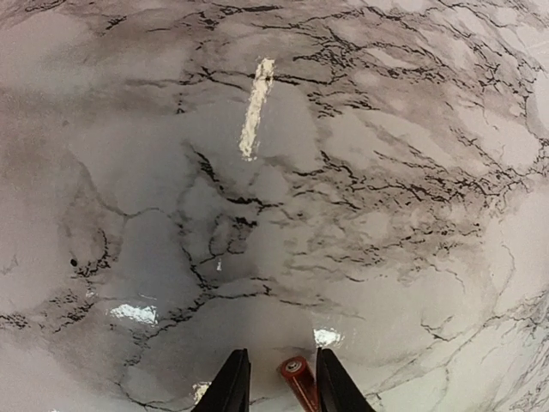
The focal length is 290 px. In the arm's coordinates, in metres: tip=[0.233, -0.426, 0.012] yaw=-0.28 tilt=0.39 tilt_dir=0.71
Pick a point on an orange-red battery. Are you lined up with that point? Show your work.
Orange-red battery: pixel (296, 372)
Where the gripper would land: (279, 355)
Offset right in the image ≈ 0.006 m
Offset up in the image ≈ -0.009 m
Image right, in the arm's axes = (cos(yaw), sin(yaw)) = (cos(-0.28), sin(-0.28)) = (0.961, -0.276)
Image up, in the arm's axes = (-sin(yaw), cos(yaw)) = (0.276, 0.961)
Move = offset right × image right + offset up × image up = 0.006 × (0.961, -0.276) + (-0.009) × (0.276, 0.961) = (0.003, -0.010) m
Target = tip + move = (0.233, -0.426) + (0.003, -0.010) = (0.236, -0.436) m
Length of the move = √(0.003² + (-0.010)²) = 0.010 m
Lined up (within 0.02 m)? 0.010 < 0.02, so yes
